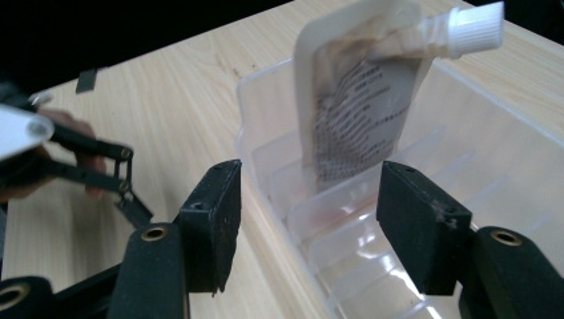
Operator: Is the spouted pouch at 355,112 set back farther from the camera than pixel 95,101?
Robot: no
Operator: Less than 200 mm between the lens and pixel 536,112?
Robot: no
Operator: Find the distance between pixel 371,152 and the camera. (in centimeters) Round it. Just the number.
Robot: 19
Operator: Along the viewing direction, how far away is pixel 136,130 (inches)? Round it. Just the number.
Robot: 12
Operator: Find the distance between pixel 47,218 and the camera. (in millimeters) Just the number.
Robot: 260
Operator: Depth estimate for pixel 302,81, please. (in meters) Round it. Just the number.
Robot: 0.12
